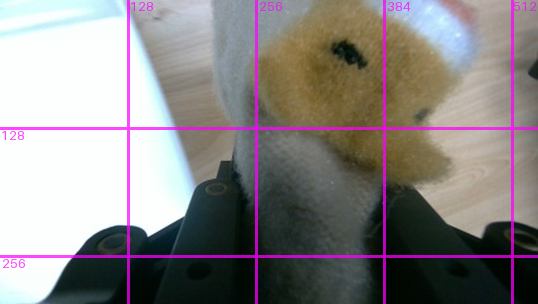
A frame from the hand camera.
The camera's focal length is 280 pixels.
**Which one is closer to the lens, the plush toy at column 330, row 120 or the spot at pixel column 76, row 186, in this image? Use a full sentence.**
Of the spot at pixel column 76, row 186 and the plush toy at column 330, row 120, the one nearer the lens is the plush toy at column 330, row 120.

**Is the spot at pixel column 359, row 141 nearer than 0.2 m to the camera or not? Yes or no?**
Yes.

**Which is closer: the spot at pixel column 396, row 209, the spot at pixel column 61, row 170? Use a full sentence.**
Comparing the spot at pixel column 396, row 209 with the spot at pixel column 61, row 170, the nearer to the camera is the spot at pixel column 396, row 209.

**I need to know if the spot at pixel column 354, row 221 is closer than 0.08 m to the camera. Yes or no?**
Yes.

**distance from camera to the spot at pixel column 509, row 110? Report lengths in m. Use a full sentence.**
In camera coordinates, the spot at pixel column 509, row 110 has a depth of 0.328 m.

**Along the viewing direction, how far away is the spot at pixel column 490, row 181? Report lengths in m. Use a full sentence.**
Relative to the camera, the spot at pixel column 490, row 181 sits at a depth of 0.328 m.

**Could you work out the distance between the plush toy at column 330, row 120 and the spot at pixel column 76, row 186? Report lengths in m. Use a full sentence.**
A string stretched from the plush toy at column 330, row 120 to the spot at pixel column 76, row 186 would measure 0.240 m.

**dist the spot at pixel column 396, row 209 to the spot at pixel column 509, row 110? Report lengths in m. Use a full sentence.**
distance from the spot at pixel column 396, row 209 to the spot at pixel column 509, row 110 is roughly 0.370 m

